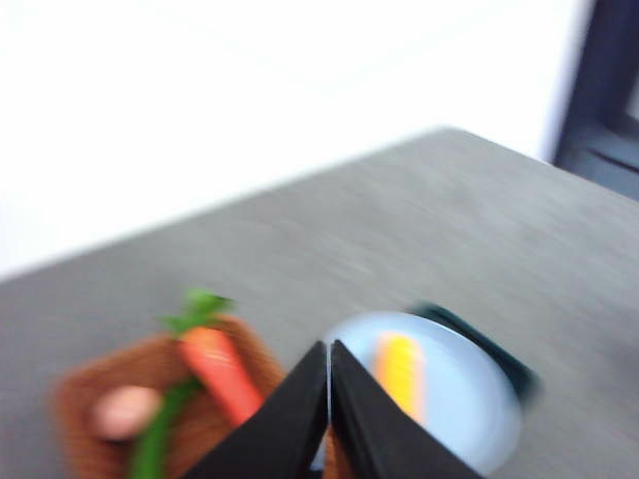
From where the picture was taken, the corn near [401, 373] is about 500 mm away.
Between the spot at pixel [179, 192] and the spot at pixel [119, 327], the one that comes first in depth is the spot at pixel [119, 327].
Measured from the camera, the basket near [78, 406] is 455 mm away.
